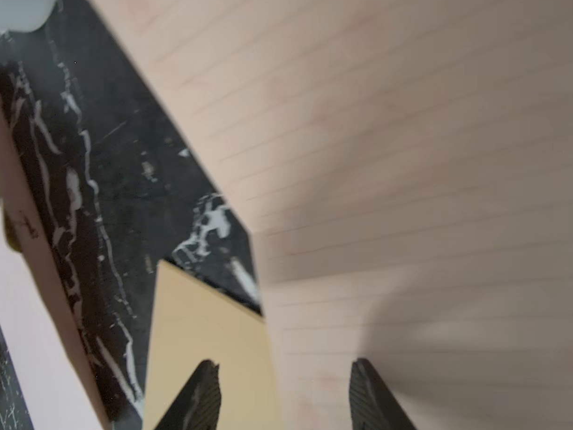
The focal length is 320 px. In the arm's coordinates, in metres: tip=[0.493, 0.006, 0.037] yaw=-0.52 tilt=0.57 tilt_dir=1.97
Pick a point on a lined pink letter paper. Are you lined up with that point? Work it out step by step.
Lined pink letter paper: pixel (482, 129)
Going straight down, the gripper lands at: (312, 341)
Gap right in the picture ~ 0.046 m
Gap up in the picture ~ 0.068 m
Picture right, in the arm's axes = (cos(yaw), sin(yaw)) = (cos(-0.52), sin(-0.52)) = (0.868, -0.497)
Picture up, in the arm's axes = (-sin(yaw), cos(yaw)) = (0.497, 0.868)
Move = gap right * picture right + gap up * picture up = 0.046 * (0.868, -0.497) + 0.068 * (0.497, 0.868) = (0.074, 0.036) m
Target = tip + move = (0.493, 0.006) + (0.074, 0.036) = (0.567, 0.042) m
Distance to move = sqrt(0.074**2 + 0.036**2) = 0.082 m
Lined up (within 0.02 m)? 0.082 >= 0.02, so no
